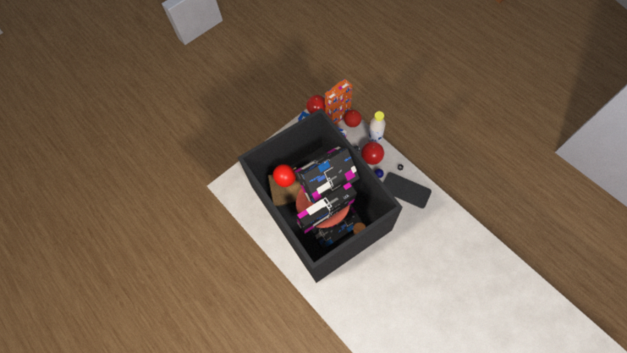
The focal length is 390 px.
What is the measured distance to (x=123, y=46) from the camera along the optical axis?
2.54 meters

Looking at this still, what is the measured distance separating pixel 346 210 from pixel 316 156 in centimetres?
29.2

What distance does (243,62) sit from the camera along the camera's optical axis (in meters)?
2.45

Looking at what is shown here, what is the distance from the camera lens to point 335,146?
1.28 m

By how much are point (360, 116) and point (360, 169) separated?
0.30 metres

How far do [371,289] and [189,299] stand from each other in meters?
1.04

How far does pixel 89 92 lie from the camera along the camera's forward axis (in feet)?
7.88

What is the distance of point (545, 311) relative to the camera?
1.15m

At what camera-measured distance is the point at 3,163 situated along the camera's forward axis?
2.22 metres

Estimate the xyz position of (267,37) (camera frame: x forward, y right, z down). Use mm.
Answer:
(2521, -285, -872)

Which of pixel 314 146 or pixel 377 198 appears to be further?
pixel 314 146

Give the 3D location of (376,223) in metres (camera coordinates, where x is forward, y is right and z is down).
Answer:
(1.066, 0.173, 0.129)

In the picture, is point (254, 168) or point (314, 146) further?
point (314, 146)

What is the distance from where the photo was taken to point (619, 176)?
6.122 feet

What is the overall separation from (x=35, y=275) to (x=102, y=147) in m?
0.73

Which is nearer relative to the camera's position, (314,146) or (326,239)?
(326,239)

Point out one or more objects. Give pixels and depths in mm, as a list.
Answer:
- phone (407, 190): 1330 mm
- bottle (376, 128): 1314 mm
- box (338, 101): 1343 mm

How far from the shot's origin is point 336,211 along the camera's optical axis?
1159 mm
